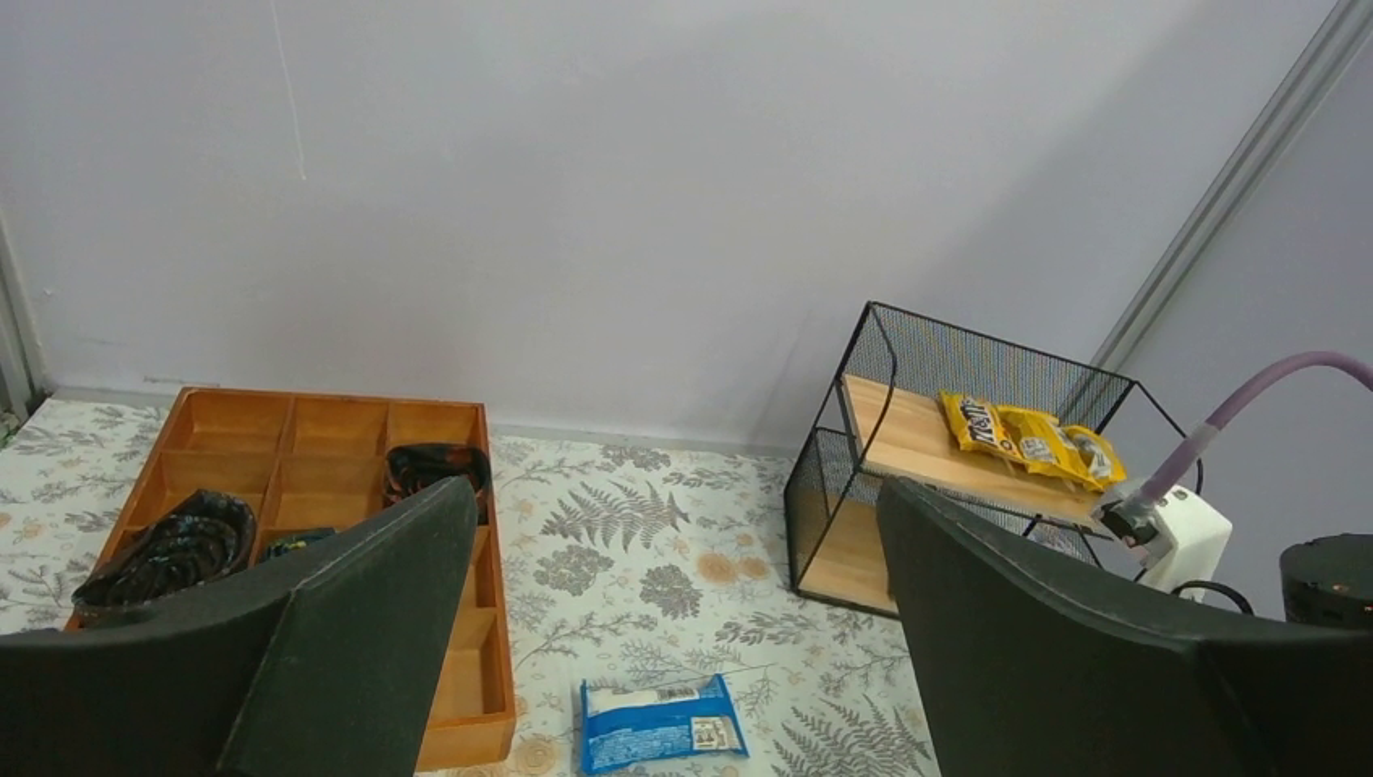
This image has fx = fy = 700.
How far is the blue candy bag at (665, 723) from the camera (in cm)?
52.2
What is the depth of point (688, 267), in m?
0.717
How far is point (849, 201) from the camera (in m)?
0.714
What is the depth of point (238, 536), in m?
0.477
